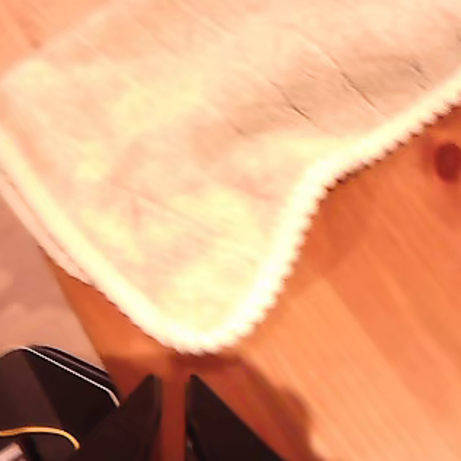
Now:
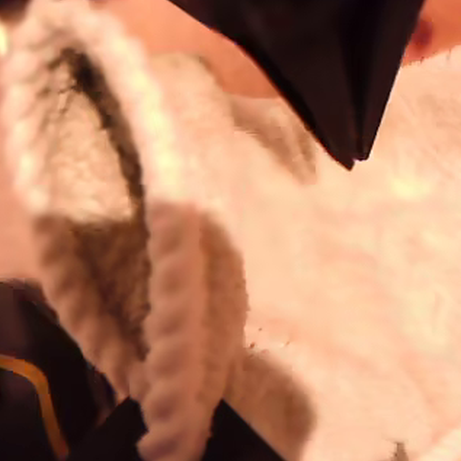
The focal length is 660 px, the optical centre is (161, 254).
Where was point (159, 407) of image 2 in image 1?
moved
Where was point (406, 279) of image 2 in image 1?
[240, 147]
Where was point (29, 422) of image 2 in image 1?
out of view
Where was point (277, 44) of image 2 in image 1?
moved
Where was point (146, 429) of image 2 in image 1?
on the gripper
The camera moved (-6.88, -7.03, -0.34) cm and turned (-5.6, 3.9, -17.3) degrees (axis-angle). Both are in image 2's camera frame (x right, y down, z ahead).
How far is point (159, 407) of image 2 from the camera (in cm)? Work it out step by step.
Same point in image 1: it moved, so can't triangulate
Depth ≈ 10.1 cm
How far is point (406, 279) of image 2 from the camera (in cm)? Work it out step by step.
Same point in image 1: (240, 147)
Lens distortion: small
With the camera's turn undone = (240, 147) rotated by (5.6, -3.9, 17.3) degrees = (235, 104)
Parallax in y = 104 - 279 = -175 px
Pixels from centre = 104 - 254 = -150 px
Depth = (focal length · move down - pixels from centre · move ahead) / parallax = (660 · (-7.03) - (-150) · (-0.34)) / (-175) = (-4639.8 - 51) / (-175) = -4690.8 / (-175) = 26.8 cm
